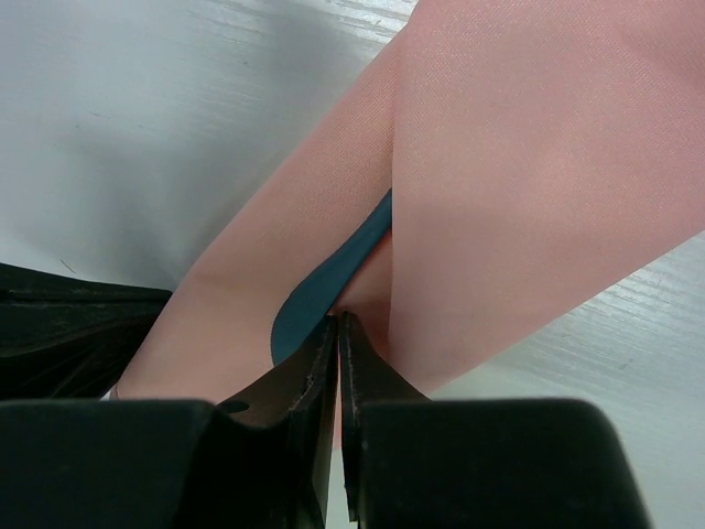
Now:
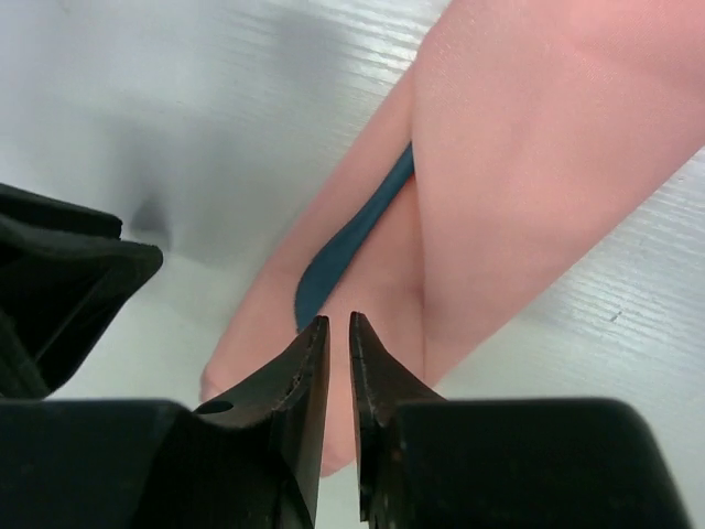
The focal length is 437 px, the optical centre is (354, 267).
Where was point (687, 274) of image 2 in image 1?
out of view
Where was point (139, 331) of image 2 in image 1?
hidden
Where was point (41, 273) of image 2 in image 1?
moved
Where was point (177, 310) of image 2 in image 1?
hidden
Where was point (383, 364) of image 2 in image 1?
on the gripper
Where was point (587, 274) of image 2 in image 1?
[590, 318]
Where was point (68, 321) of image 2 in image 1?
moved
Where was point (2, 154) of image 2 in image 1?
out of view
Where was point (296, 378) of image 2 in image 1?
on the gripper
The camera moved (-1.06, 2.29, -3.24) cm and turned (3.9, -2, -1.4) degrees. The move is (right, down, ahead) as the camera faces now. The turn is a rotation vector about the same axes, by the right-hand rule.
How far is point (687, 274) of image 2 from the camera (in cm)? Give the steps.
In image 1: out of view, so can't triangulate
Depth ~ 14.6 cm
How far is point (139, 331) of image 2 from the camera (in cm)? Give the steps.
In image 1: hidden, so can't triangulate
Depth ~ 25.8 cm
